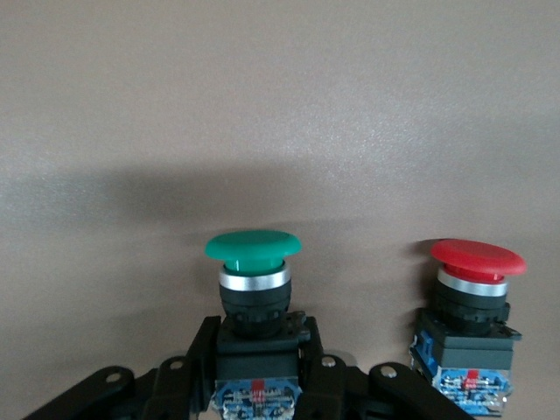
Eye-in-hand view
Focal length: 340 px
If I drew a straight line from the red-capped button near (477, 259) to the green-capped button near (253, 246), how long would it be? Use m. 0.097m
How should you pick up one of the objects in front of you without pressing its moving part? Grip its body from the sides.
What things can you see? A green push button, a red push button, black gripper parts and a plain greyish-beige surface.
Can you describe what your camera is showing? Two mushroom-head push buttons, one green and one red, are on a plain greyish-beige surface, with the green one between the black jaws of the gripper.
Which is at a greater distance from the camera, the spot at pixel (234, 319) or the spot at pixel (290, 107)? the spot at pixel (290, 107)
